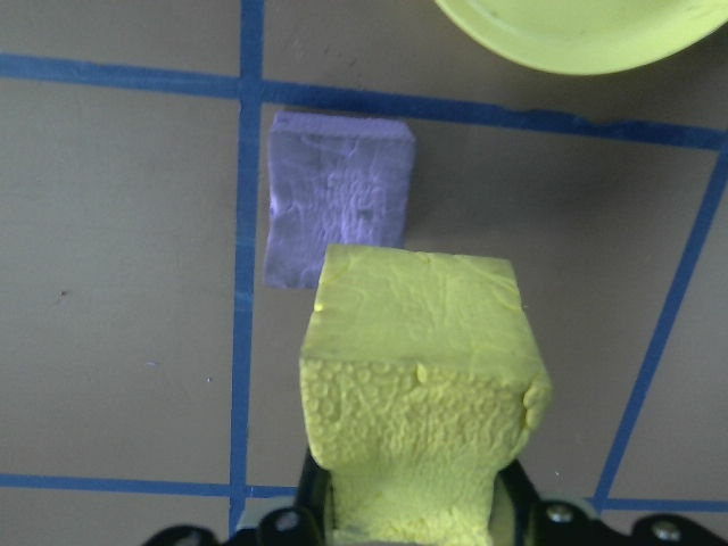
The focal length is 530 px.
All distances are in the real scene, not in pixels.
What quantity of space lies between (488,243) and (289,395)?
0.142m

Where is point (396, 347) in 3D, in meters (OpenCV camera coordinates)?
(0.007, 0.018, 0.126)

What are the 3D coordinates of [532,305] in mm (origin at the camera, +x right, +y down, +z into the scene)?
(91, 18, 292)

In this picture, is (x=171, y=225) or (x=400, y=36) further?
(x=171, y=225)

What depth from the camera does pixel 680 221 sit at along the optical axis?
0.277 meters

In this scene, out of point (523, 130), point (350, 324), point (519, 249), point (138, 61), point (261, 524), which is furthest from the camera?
point (519, 249)

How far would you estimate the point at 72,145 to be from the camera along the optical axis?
0.803 feet

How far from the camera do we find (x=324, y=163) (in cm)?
19.6

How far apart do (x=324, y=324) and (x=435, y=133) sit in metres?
0.151

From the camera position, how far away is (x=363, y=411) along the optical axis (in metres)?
0.126

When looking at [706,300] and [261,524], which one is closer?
[261,524]

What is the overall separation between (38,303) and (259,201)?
0.429ft

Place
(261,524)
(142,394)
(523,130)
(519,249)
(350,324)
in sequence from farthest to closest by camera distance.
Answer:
(142,394), (519,249), (523,130), (350,324), (261,524)

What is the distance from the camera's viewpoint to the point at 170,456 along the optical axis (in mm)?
319

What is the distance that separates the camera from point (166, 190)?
0.838 ft

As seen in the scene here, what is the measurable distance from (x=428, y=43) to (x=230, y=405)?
221 mm

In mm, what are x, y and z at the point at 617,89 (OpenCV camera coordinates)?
(118, -87, 248)

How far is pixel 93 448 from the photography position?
314mm

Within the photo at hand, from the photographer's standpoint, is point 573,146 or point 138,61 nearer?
point 138,61

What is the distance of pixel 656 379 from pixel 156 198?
30.1cm

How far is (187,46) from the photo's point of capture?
9.10 inches

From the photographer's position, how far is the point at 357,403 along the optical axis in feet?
0.411

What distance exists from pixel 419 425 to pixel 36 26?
0.232 metres
